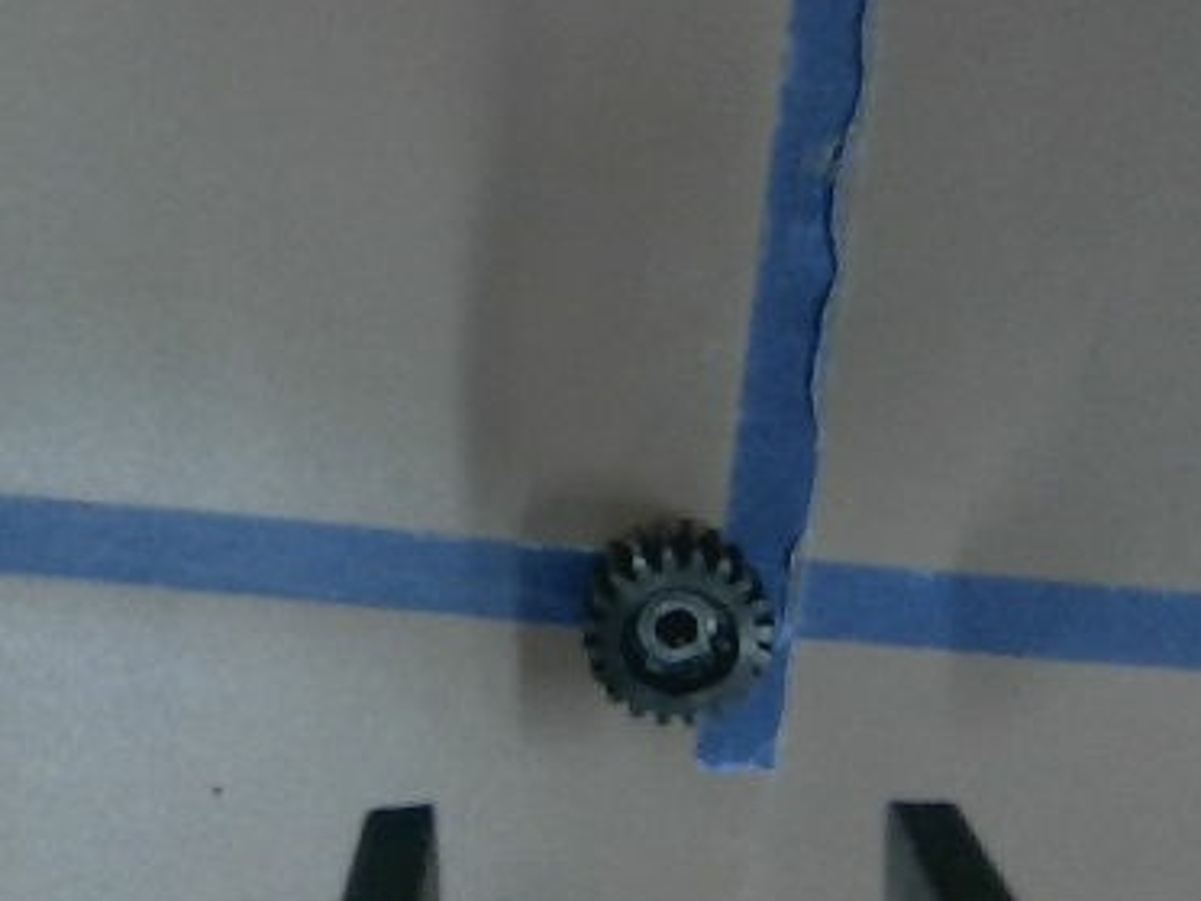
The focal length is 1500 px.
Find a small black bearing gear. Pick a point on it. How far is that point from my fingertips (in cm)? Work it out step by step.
Where the fingertips would meet: pixel (659, 889), depth: about 16.0 cm
Small black bearing gear: pixel (682, 624), depth: about 17.4 cm
Ahead = object depth - fingertip depth = 17.4 - 16.0 = 1.4 cm
Right of the fingertips: about 0.4 cm
Down from the fingertips: about -2.6 cm
Straight-line distance = sqrt(ahead^2 + right^2 + down^2) = sqrt(1.4^2 + 0.4^2 + (-2.6)^2) = 3.0 cm
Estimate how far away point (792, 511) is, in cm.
17.8
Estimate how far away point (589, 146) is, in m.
0.17
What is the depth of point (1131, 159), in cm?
16.9
